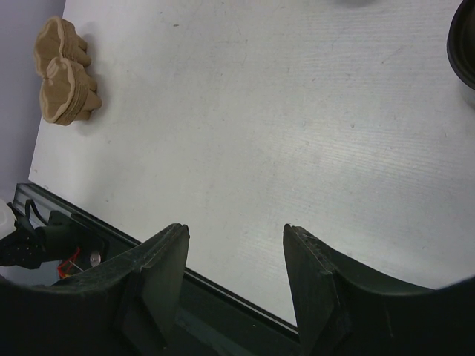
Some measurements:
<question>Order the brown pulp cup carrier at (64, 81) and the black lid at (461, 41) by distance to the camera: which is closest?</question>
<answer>In this photo, of the brown pulp cup carrier at (64, 81) and the black lid at (461, 41), the one closer to the camera is the black lid.</answer>
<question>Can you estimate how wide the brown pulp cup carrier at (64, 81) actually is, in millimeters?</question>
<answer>Width-wise, the brown pulp cup carrier at (64, 81) comes in at 107 millimeters.</answer>
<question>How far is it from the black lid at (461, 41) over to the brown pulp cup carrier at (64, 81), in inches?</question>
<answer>In the real scene, the black lid at (461, 41) and the brown pulp cup carrier at (64, 81) are separated by 23.2 inches, point to point.</answer>
